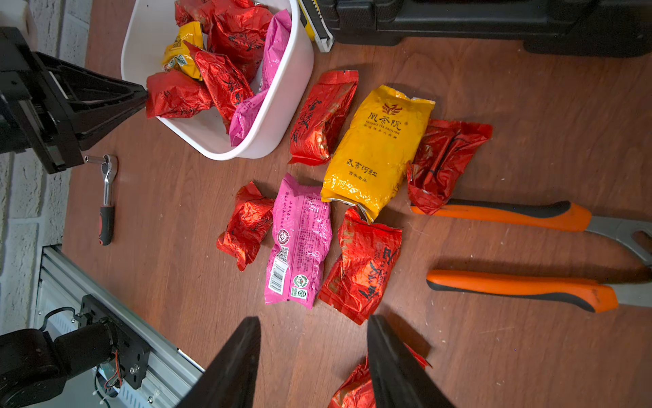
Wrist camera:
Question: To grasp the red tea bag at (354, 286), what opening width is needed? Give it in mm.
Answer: 46mm.

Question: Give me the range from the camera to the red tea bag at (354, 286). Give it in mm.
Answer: 205mm.

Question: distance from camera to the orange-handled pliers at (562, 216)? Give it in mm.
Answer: 154mm.

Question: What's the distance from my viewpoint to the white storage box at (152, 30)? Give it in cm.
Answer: 30.7cm.

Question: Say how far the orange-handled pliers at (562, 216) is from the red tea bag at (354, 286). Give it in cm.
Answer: 15.5cm.

